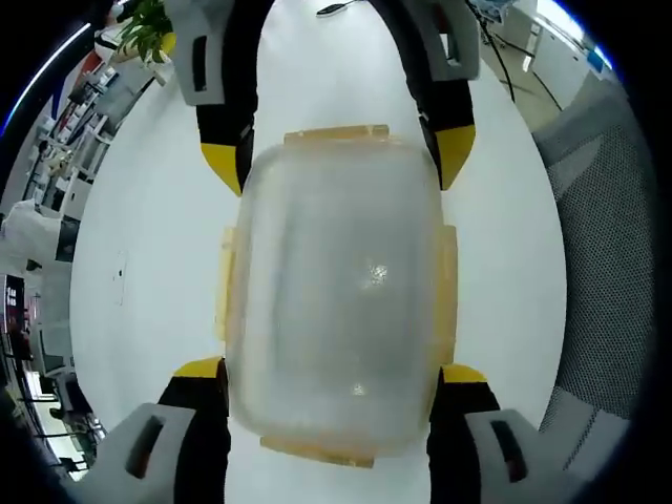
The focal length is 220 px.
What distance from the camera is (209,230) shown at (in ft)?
0.671

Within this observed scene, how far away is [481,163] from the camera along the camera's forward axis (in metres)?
0.161

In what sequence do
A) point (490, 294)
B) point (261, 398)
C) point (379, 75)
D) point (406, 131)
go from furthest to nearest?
point (379, 75) → point (406, 131) → point (490, 294) → point (261, 398)

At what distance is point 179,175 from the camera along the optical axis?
0.239 metres

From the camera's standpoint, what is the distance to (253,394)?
0.390ft

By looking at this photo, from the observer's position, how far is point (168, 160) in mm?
257

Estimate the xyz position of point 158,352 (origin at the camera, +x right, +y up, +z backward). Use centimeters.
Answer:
(-21.9, -11.5, -19.7)

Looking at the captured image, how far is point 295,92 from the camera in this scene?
222 mm

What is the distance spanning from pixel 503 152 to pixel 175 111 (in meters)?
0.563

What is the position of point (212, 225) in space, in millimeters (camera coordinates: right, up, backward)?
(-124, 36, -205)

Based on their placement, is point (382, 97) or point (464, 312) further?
point (382, 97)

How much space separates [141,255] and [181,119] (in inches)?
10.41

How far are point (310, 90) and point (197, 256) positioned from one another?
0.776ft

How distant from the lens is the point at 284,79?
23.6 cm

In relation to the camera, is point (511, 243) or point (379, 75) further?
point (379, 75)

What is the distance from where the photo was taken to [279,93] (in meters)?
0.228

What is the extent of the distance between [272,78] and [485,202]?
32.8cm
